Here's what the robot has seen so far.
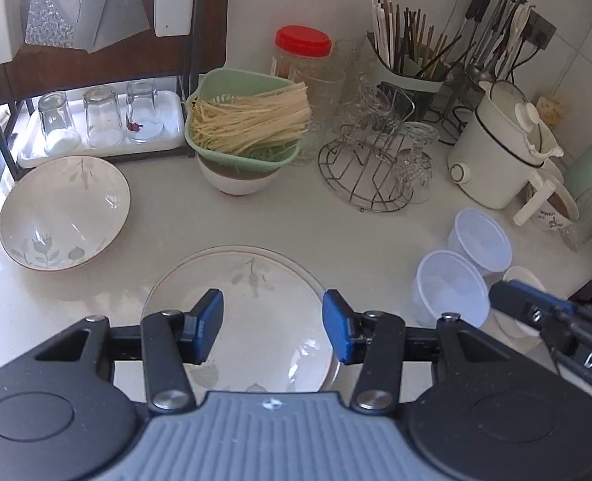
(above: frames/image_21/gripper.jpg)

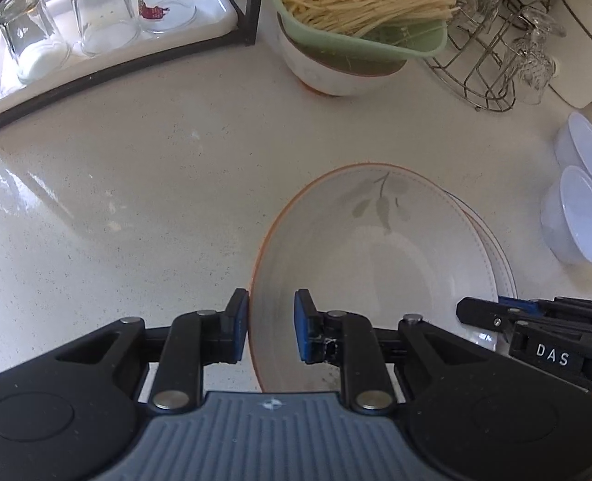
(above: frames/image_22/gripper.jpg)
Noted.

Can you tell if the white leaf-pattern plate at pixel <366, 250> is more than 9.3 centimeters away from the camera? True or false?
true
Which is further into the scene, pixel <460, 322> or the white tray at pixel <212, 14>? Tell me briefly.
The white tray at pixel <212, 14> is further.
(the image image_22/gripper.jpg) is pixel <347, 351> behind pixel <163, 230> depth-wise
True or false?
false
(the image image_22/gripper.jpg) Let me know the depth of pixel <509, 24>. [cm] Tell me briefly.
Its depth is about 45.9 centimeters.
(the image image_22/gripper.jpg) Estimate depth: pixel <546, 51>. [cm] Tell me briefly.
Close to 28.1 centimeters.
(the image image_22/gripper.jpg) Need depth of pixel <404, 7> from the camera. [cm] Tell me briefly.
The camera is 20.1 centimeters from pixel <404, 7>.
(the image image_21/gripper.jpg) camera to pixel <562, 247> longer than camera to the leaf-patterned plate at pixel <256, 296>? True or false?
true
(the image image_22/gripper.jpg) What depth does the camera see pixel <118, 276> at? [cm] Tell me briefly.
Maybe 22.2 centimeters.
